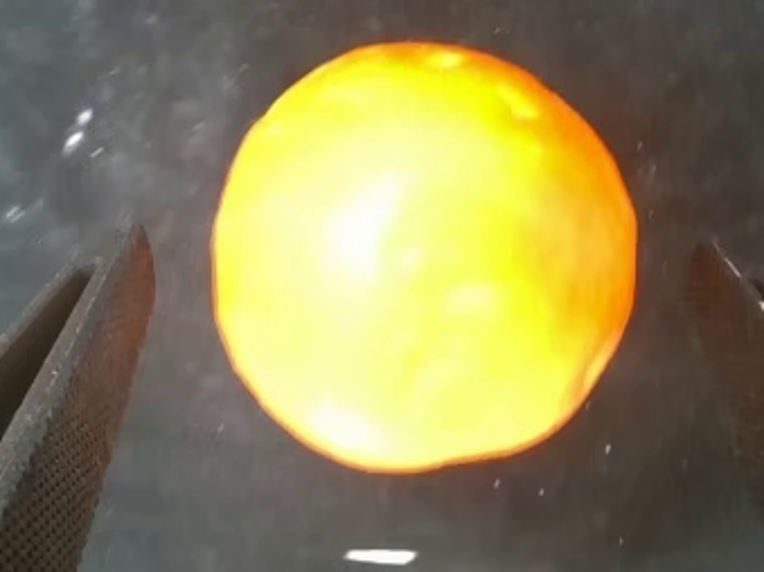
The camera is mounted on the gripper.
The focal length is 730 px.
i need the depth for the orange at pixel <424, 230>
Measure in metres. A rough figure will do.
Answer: It's about 0.10m away.
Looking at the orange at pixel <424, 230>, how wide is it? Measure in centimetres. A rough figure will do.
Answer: Roughly 6cm.
